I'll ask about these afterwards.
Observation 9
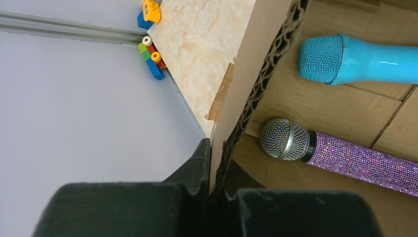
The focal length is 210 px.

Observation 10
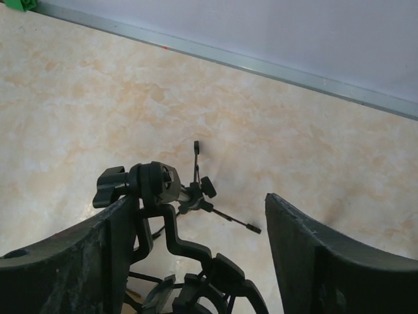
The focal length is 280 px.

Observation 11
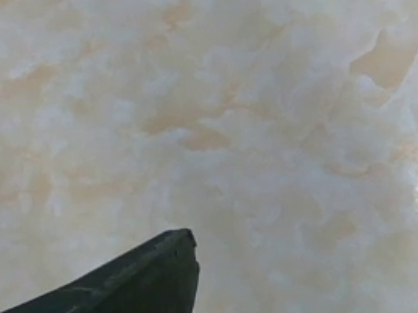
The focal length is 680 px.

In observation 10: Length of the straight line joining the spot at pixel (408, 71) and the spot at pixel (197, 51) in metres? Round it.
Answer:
approximately 0.32 m
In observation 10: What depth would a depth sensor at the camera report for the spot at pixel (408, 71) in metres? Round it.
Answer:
approximately 0.39 m
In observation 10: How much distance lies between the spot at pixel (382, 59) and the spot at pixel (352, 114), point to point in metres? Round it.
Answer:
approximately 0.09 m
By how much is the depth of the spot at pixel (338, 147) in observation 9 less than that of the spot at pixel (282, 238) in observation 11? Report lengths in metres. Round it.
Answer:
0.14 m
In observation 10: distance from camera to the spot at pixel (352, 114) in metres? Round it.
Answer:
approximately 0.44 m
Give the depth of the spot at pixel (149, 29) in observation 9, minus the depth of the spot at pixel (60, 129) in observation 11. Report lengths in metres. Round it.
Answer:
0.21 m
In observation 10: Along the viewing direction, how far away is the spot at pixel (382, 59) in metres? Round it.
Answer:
approximately 0.39 m
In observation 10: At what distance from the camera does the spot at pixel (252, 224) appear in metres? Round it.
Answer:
approximately 0.42 m
